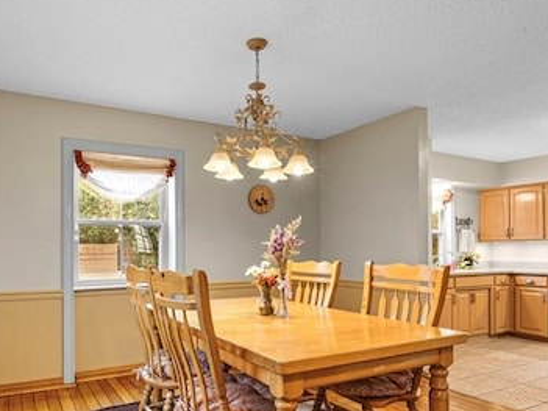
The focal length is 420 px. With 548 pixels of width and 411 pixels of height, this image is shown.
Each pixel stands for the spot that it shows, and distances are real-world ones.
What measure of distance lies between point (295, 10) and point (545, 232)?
4.98 meters

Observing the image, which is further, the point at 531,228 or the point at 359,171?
the point at 531,228

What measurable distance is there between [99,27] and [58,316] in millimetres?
2277

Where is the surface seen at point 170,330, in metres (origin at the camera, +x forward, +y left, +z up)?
(1.64, 0.43, -0.51)

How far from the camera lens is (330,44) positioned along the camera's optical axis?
2.76 metres

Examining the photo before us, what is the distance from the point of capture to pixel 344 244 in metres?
4.63

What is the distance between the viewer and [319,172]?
5041 millimetres

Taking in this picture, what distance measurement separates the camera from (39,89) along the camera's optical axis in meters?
3.29

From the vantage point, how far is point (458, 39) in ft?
9.13

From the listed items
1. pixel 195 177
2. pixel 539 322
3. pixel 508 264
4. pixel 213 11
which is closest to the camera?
pixel 213 11

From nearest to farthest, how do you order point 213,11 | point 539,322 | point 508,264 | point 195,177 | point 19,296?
point 213,11, point 19,296, point 195,177, point 539,322, point 508,264

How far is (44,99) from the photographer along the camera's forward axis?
11.3ft

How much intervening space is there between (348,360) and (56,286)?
9.11 feet

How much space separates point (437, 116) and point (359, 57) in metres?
1.65

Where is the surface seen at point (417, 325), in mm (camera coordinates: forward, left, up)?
(2020, -679, -584)

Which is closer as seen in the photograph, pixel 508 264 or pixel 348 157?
pixel 348 157

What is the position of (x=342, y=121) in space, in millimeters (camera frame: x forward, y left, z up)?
(4390, -667, 826)

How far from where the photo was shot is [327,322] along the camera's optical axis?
83.5 inches

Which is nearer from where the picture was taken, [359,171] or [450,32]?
[450,32]

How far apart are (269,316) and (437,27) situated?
1924 mm

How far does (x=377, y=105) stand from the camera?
395 cm

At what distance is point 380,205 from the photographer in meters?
4.27

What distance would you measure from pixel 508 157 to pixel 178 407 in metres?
5.87
